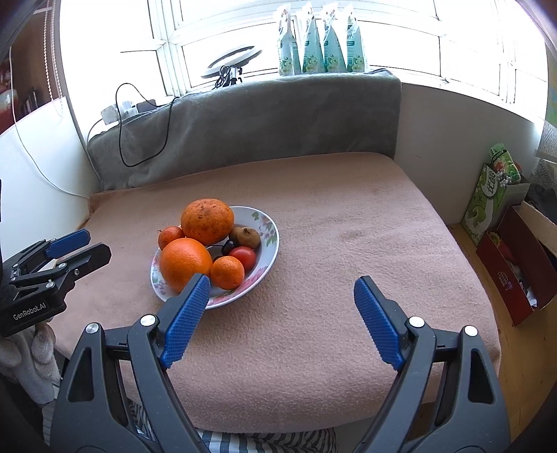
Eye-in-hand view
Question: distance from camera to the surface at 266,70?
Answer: 0.949 m.

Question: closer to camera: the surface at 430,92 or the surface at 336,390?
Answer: The surface at 336,390.

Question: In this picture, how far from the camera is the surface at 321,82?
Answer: 0.345 m.

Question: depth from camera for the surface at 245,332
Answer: 0.198 m.

